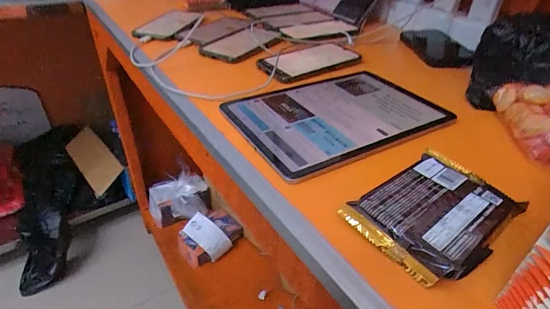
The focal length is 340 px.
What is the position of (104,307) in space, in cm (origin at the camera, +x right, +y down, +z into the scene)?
(-55.3, 49.6, 109.0)

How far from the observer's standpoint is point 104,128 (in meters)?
1.346

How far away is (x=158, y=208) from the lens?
3.647ft

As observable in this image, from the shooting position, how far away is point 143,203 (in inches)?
47.31

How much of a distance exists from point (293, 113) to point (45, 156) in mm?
1265

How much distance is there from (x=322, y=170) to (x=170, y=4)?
658 mm

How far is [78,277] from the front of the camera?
112.9 centimetres

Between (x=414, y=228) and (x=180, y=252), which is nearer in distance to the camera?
(x=414, y=228)

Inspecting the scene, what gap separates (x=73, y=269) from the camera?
1112mm

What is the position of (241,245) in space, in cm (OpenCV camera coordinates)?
(-10.7, 29.3, 108.3)

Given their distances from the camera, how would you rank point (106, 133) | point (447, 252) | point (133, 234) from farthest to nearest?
point (106, 133)
point (133, 234)
point (447, 252)

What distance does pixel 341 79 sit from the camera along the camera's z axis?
475 millimetres

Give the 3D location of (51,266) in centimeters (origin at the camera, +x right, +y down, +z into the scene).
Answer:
(-72.2, 36.3, 108.8)

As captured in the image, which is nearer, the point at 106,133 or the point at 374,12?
the point at 374,12

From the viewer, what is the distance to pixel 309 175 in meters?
0.317

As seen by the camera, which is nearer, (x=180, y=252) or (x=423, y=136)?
(x=423, y=136)

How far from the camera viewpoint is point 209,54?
0.550m

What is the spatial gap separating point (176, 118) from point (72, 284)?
987mm

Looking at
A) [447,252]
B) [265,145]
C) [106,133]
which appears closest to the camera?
[447,252]

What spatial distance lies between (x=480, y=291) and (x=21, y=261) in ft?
4.282

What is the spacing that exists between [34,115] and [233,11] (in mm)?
1118

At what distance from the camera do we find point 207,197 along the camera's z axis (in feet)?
3.837

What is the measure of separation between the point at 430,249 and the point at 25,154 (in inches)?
58.95
